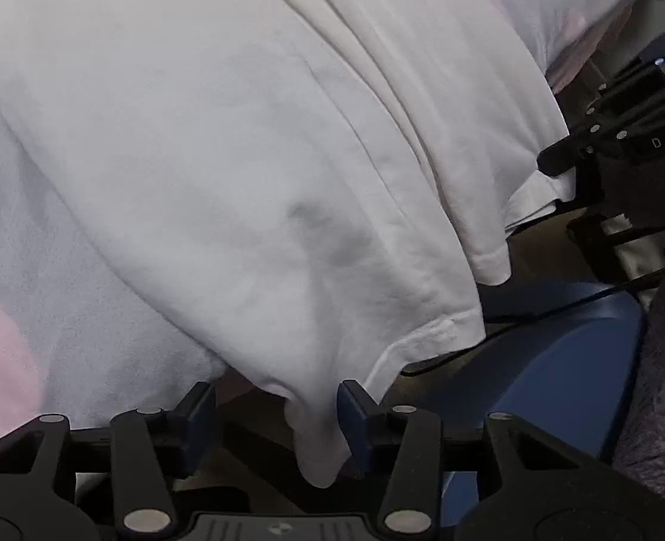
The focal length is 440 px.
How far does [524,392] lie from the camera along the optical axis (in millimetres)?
251

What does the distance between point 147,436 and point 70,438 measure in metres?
0.018

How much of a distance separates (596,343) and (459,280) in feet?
0.498

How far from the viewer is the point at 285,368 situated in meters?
0.175

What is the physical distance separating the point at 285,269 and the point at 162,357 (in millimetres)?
62

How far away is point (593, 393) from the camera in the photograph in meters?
0.275

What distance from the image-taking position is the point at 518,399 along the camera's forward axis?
248mm

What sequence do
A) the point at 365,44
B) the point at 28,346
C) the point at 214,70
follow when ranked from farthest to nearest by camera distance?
the point at 365,44 > the point at 214,70 > the point at 28,346

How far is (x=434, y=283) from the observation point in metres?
0.219

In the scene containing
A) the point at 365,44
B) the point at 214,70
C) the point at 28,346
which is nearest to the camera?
the point at 28,346

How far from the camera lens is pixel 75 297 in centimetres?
15.7

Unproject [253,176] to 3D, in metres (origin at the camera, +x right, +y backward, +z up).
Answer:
(-0.033, -0.186, 0.041)

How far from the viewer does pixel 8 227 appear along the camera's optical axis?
0.150 m

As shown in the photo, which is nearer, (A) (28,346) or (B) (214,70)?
(A) (28,346)

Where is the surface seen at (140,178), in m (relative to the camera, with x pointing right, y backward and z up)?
(-0.081, -0.174, 0.040)

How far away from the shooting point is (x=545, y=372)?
261 mm

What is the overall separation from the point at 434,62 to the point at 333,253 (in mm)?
142

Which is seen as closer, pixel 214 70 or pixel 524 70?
pixel 214 70

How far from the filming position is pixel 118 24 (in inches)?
7.20

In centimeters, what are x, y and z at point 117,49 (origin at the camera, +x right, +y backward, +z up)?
(-10.2, -18.1, 11.0)

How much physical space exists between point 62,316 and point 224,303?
68 mm

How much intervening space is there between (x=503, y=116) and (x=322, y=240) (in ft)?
0.528

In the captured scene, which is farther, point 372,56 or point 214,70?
point 372,56
